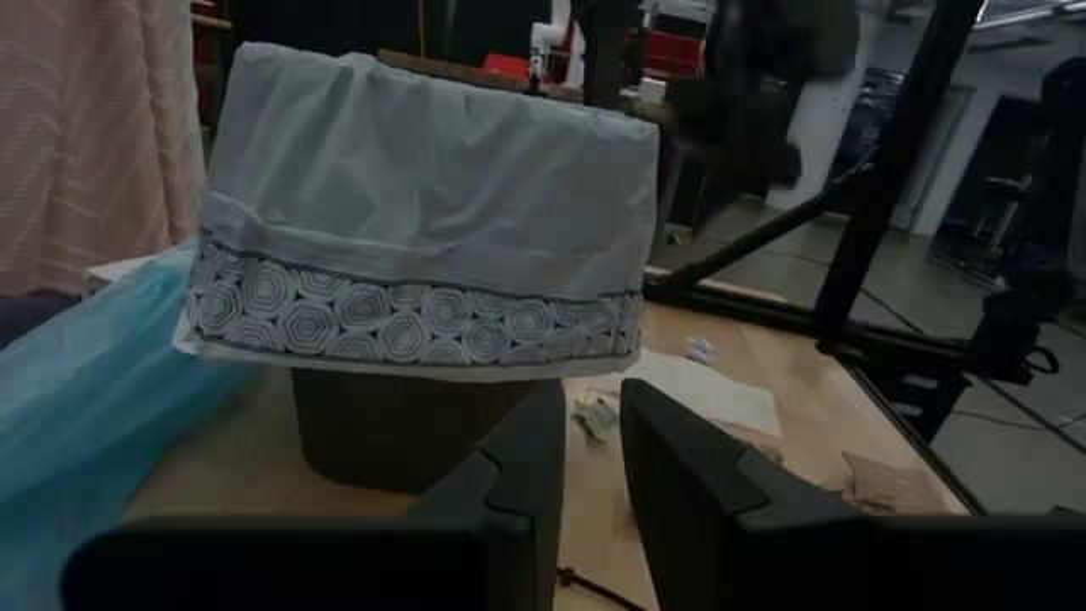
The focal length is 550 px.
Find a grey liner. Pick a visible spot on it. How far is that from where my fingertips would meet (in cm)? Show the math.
Where the fingertips would meet: at (597, 406), depth ≈ 11.0 cm
Grey liner: at (425, 187), depth ≈ 23.2 cm
Forward = object depth − fingertip depth = 23.2 − 11.0 = 12.2 cm
Right of the fingertips ≈ -6.2 cm
Down from the fingertips ≈ -7.1 cm
Distance = √(forward² + right² + down²) = √(12.2² + (-6.2)² + (-7.1)²) = 15.4 cm
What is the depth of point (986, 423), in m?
2.656
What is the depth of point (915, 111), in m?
0.650
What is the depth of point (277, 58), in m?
0.217
